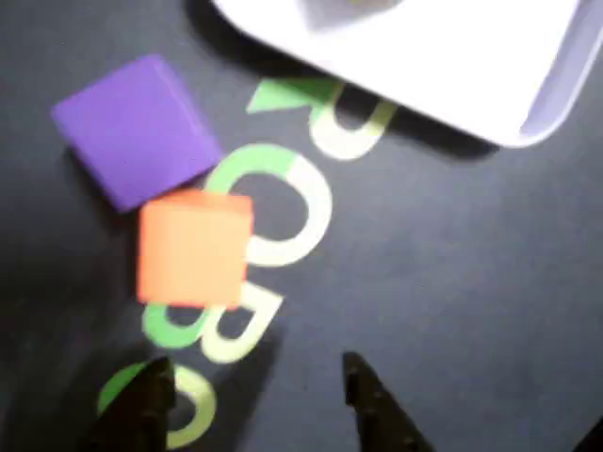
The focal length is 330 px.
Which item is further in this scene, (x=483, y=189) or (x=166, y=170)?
(x=483, y=189)

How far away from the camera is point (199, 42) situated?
0.097 metres

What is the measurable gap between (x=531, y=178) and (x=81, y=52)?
0.506 ft

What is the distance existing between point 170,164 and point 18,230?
0.066 meters

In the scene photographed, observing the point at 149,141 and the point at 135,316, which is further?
the point at 135,316

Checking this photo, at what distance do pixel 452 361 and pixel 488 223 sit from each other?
59 mm

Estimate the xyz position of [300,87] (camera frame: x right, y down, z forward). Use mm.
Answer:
(0, -45, 104)

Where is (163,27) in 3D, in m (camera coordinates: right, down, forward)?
(-0.039, -0.058, 0.093)

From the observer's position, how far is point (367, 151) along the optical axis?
0.363 ft

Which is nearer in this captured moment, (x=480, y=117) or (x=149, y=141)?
(x=149, y=141)

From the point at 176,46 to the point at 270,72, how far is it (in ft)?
0.092

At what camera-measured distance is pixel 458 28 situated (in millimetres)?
106

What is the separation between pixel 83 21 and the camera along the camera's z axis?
0.298ft

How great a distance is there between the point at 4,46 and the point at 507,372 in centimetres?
21.5

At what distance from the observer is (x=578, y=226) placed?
0.130 metres

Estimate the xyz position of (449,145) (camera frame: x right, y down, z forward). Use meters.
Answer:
(0.052, -0.029, 0.113)

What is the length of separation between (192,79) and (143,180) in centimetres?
3.9

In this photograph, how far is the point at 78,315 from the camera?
4.51 inches

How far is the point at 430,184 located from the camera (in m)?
0.115

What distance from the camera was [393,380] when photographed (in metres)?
0.137

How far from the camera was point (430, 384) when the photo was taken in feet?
0.455
